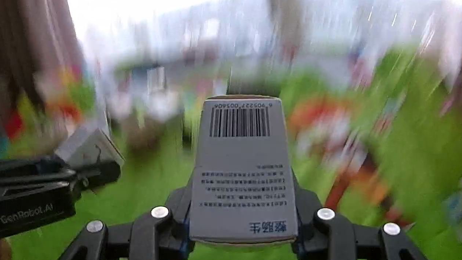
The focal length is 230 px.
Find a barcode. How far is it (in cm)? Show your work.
Position in the image: (239, 122)
Opposite edges: (210, 122), (269, 122)
Size in pixels = 269 - 210 = 59 px
True size ~ 2.6 cm
Depth = focal length * true size / size in pixels = 230 * 2.6 / 59 = 10.1 cm
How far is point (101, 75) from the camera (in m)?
0.607
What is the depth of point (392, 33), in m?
0.475
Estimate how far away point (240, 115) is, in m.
0.102
